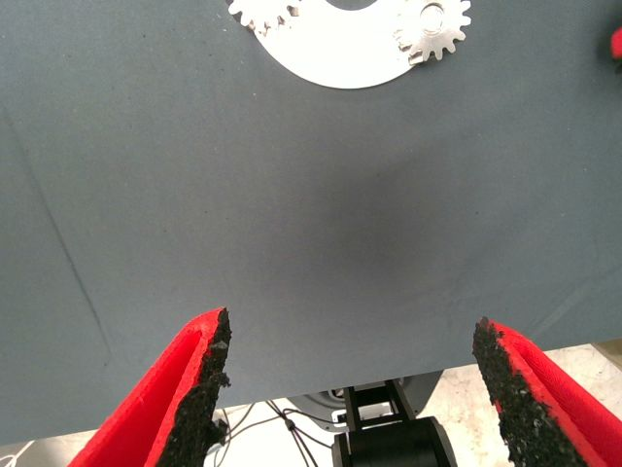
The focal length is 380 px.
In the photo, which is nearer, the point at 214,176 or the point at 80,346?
the point at 214,176

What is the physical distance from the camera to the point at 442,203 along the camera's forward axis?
285 mm

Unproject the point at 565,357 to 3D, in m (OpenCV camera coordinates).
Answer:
(0.990, 0.475, 1.500)

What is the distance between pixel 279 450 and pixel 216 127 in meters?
1.641

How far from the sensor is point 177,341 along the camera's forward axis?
0.083 m

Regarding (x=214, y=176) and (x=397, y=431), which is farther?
(x=397, y=431)

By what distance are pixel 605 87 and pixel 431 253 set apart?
0.545ft

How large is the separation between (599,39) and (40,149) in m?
0.382

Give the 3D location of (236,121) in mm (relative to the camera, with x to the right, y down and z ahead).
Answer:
(-54, -79, 255)

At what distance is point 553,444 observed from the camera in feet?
0.215

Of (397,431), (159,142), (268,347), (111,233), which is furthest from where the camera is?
(397,431)

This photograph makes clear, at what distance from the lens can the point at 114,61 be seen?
0.237m

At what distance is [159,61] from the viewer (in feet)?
0.784

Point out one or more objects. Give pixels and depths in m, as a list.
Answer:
- white plate (339, 54): 0.242 m

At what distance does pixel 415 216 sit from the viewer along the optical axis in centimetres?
28.7

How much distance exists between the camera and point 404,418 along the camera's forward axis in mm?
693

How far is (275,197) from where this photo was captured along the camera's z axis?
275mm

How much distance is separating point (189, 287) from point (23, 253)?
0.399ft
